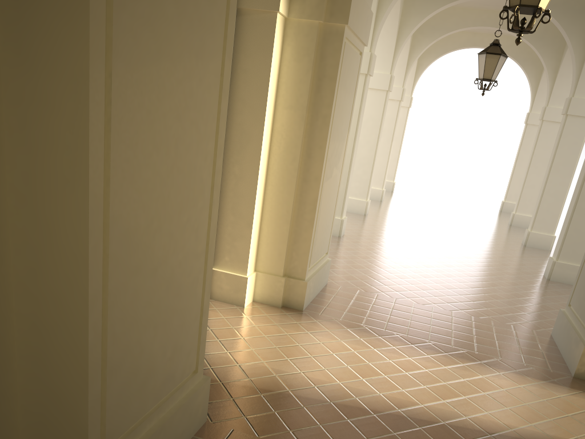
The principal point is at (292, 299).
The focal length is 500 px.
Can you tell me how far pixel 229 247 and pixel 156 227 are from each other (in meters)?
3.80

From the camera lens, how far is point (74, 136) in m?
2.17

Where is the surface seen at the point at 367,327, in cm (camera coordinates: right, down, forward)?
(101, 38, 672)

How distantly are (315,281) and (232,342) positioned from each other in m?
2.07

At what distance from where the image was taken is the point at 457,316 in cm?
769

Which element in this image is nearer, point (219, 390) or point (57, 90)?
point (57, 90)

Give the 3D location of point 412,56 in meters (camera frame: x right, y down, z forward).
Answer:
(4.12, -8.35, 17.20)

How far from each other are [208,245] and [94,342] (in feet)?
4.20

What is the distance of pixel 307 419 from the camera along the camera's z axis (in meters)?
4.46

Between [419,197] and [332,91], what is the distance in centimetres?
1666

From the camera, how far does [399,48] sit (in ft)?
45.4

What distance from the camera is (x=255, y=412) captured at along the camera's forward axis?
4454 mm

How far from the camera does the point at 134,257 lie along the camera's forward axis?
2696mm

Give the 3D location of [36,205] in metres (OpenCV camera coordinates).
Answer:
(-1.19, -0.44, 2.33)

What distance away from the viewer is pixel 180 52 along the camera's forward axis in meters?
2.67

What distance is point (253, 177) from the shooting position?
20.5 ft

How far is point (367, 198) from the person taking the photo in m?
15.3

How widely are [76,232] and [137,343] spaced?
85 centimetres

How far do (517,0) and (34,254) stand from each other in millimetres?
3977

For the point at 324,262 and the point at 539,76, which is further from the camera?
the point at 539,76

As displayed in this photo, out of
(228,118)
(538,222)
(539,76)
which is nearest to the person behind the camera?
(228,118)

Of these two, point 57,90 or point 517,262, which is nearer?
point 57,90

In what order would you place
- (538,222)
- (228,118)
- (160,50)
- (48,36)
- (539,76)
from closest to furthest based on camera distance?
(48,36) < (160,50) < (228,118) < (538,222) < (539,76)
